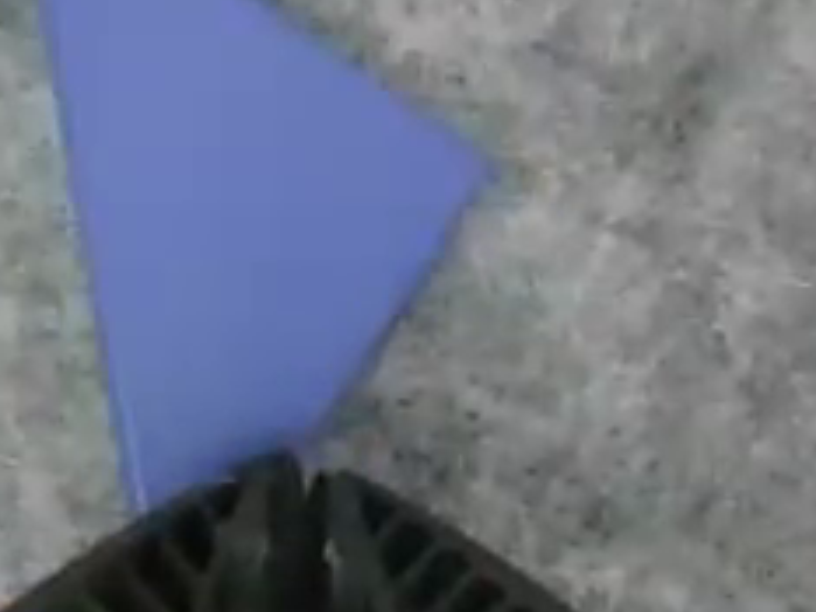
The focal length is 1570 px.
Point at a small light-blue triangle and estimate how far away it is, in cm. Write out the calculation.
Position in the image: (267, 197)
Endpoints: (72, 177), (430, 112)
Span in pixels = √((430 − 72)² + (177 − 112)²) = 364 px
Actual span ≈ 3.1 cm
Depth = focal length × actual span ÷ span in pixels = 1570 × 3.1 ÷ 364 = 13.4 cm
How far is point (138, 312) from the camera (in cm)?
13.0
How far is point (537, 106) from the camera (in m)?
0.142
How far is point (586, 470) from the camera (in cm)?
13.8
